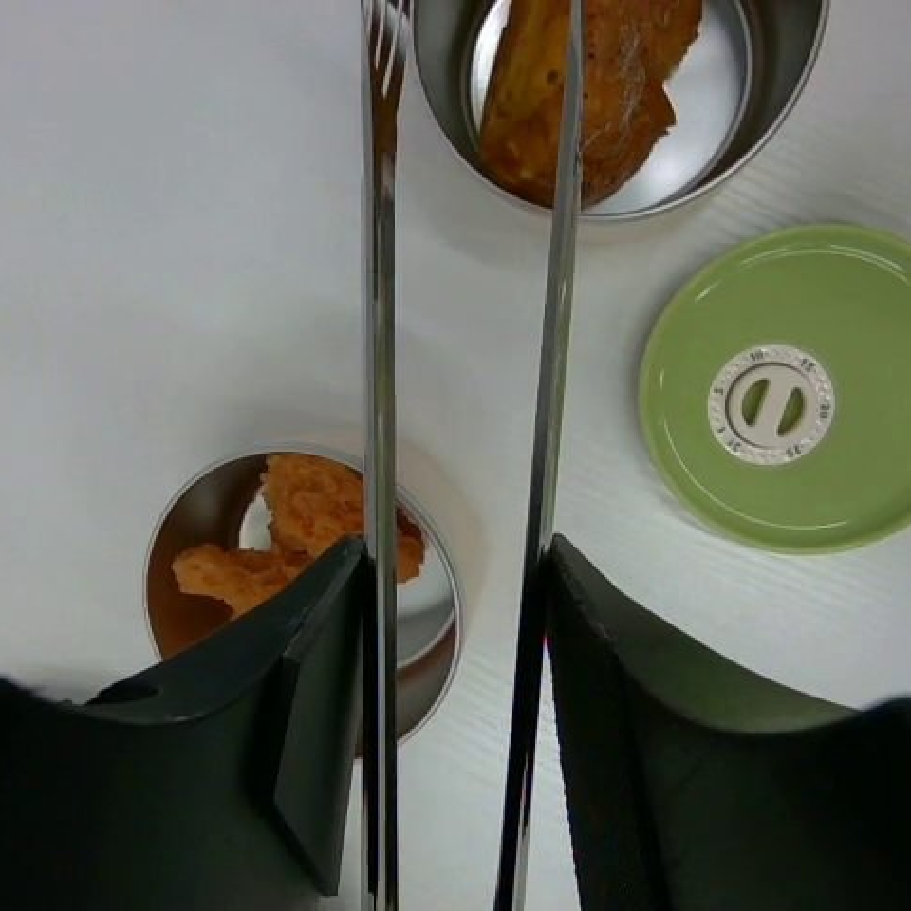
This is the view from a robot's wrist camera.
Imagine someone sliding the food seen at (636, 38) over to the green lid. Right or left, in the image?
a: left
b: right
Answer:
b: right
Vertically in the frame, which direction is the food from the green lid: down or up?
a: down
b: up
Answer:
b: up
